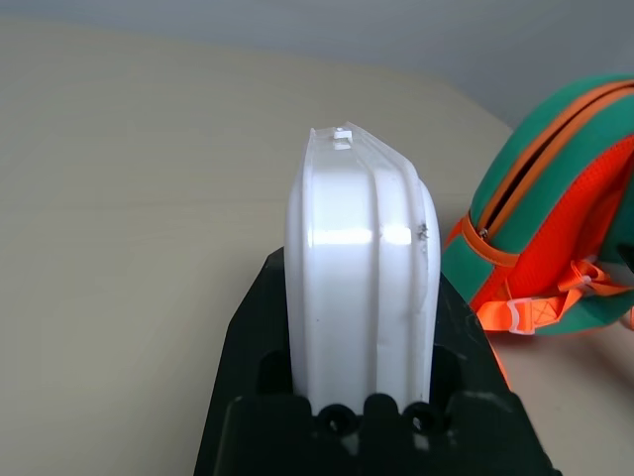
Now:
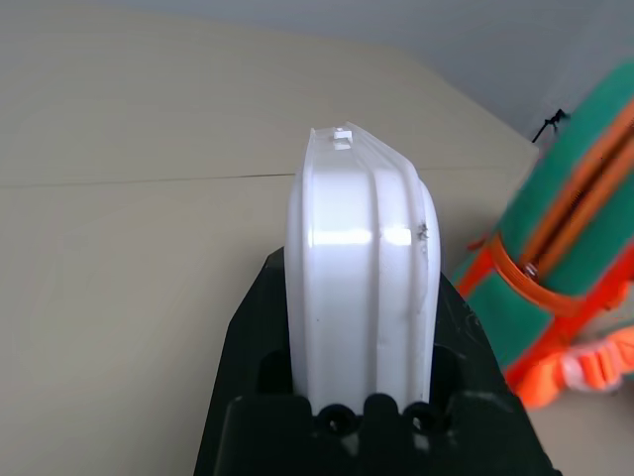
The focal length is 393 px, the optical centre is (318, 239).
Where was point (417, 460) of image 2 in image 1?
on the gripper
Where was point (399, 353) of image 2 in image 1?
moved
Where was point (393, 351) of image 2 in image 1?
moved
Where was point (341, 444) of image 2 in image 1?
on the gripper
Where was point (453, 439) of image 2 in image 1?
on the gripper
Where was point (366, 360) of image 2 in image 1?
moved
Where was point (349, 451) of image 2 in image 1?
on the gripper
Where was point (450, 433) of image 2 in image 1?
on the gripper
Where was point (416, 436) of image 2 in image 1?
on the gripper
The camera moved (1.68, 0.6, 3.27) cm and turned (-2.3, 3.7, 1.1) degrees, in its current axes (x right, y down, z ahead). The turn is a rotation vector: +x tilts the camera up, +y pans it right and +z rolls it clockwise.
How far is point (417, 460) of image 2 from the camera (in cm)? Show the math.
In image 1: it moves with the camera, so can't triangulate
Depth by eye ≈ 5.5 cm
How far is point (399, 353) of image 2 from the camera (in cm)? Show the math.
In image 1: it moved, so can't triangulate
Depth by eye ≈ 6.9 cm
